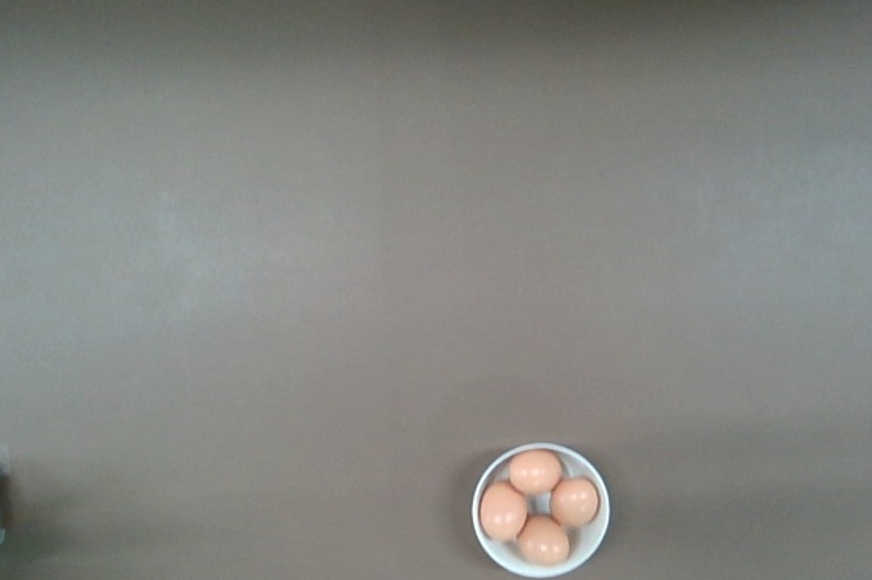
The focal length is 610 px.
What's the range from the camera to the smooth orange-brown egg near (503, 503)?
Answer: 53.0 cm
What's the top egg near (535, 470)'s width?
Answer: 4.6 cm
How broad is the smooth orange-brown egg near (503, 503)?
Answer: 4.1 cm
